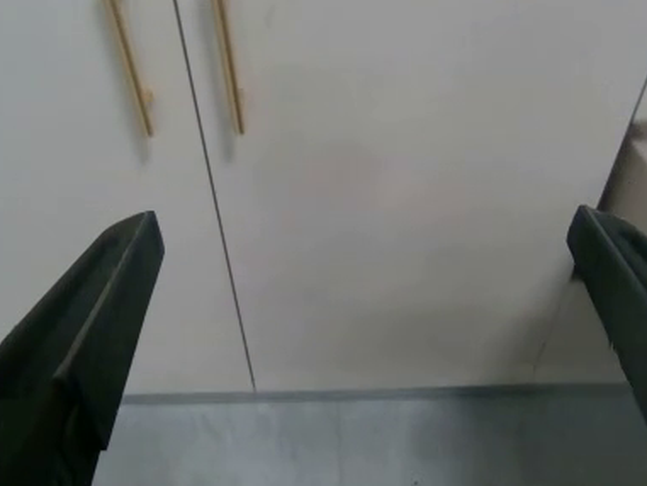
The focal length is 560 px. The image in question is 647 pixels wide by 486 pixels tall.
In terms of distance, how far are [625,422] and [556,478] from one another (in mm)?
165

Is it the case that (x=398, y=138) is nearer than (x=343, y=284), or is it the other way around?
(x=398, y=138)

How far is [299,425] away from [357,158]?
0.51 metres

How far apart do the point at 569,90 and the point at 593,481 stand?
596 millimetres

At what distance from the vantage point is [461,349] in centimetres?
74.4

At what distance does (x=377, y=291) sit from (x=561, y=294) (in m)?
0.23

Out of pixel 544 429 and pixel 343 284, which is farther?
pixel 544 429

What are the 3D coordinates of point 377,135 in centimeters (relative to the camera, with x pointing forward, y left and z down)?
(51.2, -5.0, -10.0)

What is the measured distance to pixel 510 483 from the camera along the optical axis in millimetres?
792

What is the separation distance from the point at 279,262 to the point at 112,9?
12.16 inches

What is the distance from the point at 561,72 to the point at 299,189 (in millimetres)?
258

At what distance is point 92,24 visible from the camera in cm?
43.8

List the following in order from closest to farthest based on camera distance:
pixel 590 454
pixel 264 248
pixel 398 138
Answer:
pixel 398 138
pixel 264 248
pixel 590 454

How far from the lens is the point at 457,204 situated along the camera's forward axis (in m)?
0.57

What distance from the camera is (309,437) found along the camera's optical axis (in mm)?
855

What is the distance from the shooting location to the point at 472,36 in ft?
1.48

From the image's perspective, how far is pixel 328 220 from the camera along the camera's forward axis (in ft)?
1.91

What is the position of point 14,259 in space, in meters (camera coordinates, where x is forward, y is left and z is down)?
(0.612, 0.341, 0.018)

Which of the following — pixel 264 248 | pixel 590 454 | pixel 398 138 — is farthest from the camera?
pixel 590 454

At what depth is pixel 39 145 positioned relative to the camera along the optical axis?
51.2 centimetres

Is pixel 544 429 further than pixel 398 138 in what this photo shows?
Yes

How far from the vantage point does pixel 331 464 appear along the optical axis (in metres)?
0.82

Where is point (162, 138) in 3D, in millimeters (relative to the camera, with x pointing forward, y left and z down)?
(510, 148, -96)
